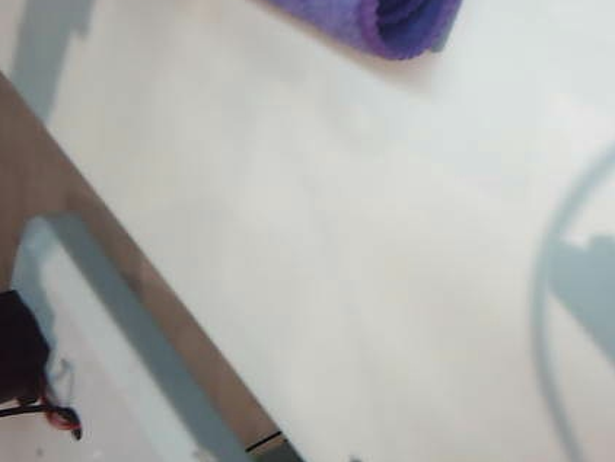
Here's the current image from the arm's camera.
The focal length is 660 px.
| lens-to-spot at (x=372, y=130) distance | 20 centimetres |
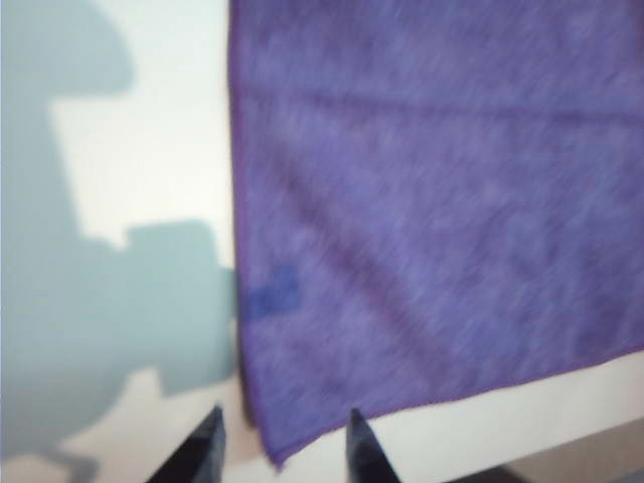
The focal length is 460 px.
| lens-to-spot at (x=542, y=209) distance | 24 centimetres |
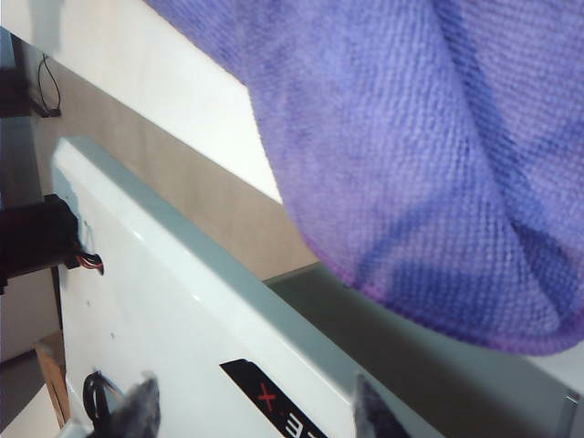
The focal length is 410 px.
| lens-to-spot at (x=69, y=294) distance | 44 centimetres |
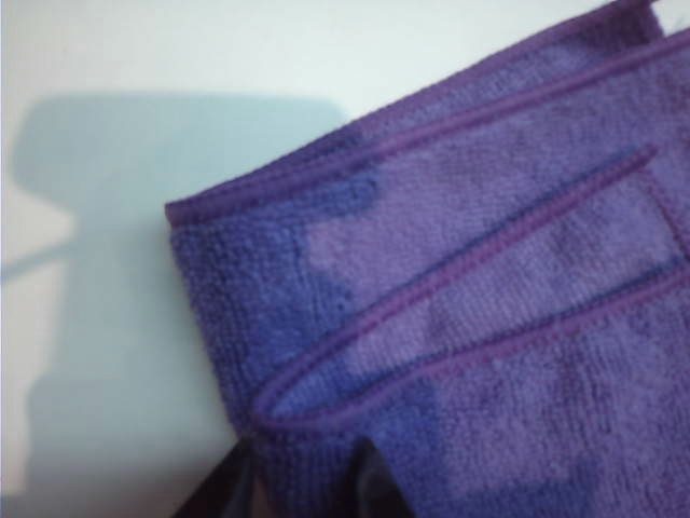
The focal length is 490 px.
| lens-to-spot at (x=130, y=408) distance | 12 centimetres |
